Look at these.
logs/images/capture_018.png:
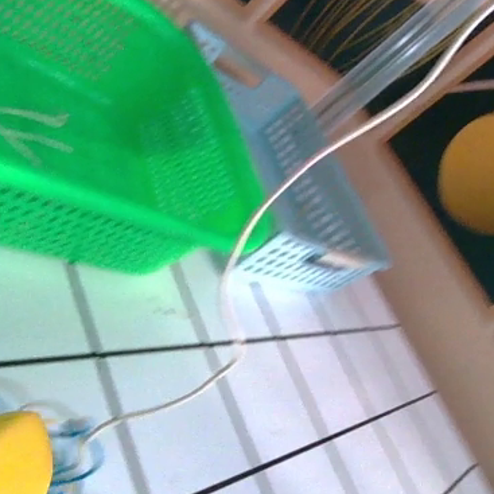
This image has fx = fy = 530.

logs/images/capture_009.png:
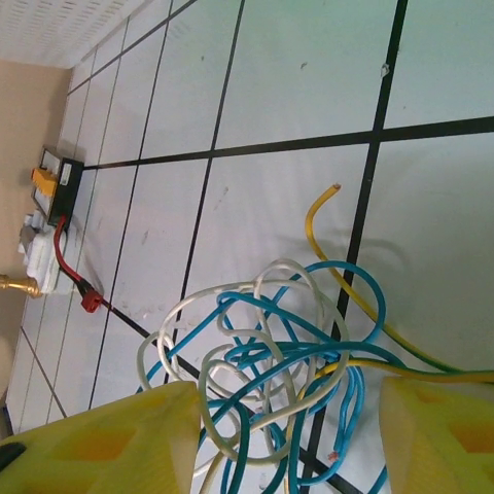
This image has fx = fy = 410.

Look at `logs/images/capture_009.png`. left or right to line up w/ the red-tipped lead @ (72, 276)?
It's left for the red-tipped lead @ (72, 276).
